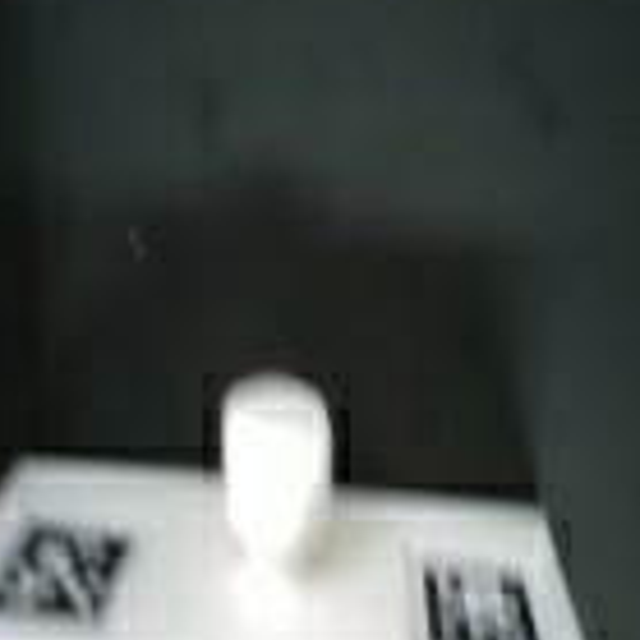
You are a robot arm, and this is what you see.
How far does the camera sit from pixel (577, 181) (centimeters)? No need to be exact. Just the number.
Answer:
15
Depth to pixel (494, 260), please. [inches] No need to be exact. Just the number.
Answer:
6
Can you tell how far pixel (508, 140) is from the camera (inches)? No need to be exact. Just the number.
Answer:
6
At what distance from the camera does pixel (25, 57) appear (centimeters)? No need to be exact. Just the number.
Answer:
15
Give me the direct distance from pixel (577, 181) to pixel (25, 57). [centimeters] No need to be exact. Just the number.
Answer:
11
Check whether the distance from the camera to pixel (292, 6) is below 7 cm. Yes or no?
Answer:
No
